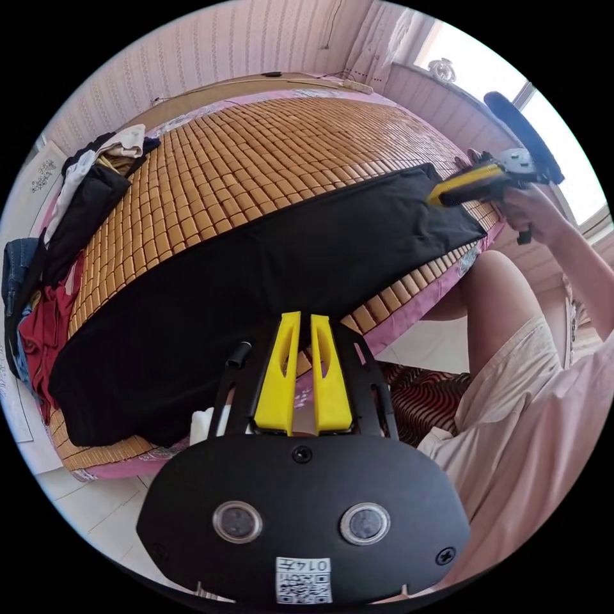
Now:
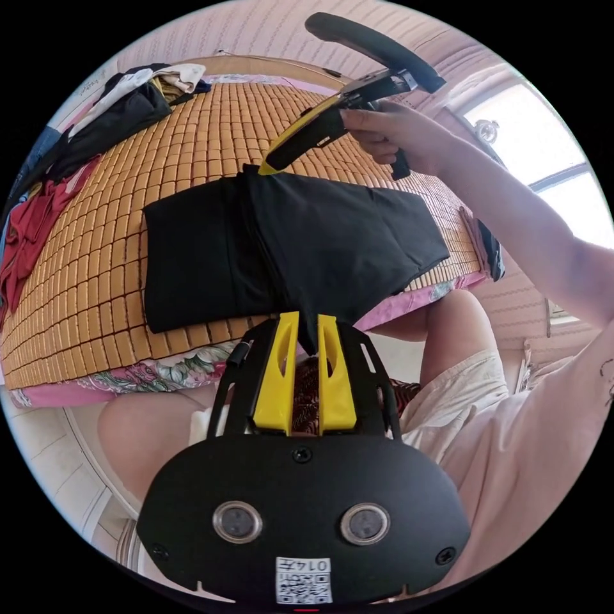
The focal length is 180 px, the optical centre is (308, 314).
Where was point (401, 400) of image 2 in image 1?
[452, 395]
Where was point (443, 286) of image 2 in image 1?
[469, 255]
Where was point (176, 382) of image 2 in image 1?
hidden
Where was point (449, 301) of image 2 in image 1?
[480, 269]
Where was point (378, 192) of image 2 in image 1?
[366, 181]
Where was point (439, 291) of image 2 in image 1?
[466, 262]
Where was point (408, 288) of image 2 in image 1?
[431, 275]
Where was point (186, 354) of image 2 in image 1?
hidden
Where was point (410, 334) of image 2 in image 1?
[449, 313]
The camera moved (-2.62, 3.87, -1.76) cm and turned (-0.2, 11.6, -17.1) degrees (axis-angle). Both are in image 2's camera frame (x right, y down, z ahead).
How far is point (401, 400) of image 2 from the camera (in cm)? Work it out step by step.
In image 1: (452, 395)
Lens distortion: too large to triangulate
Depth by eye: about 29.1 cm
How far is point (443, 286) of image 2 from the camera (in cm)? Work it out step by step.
In image 1: (469, 255)
Lens distortion: too large to triangulate
Depth by eye: about 36.5 cm
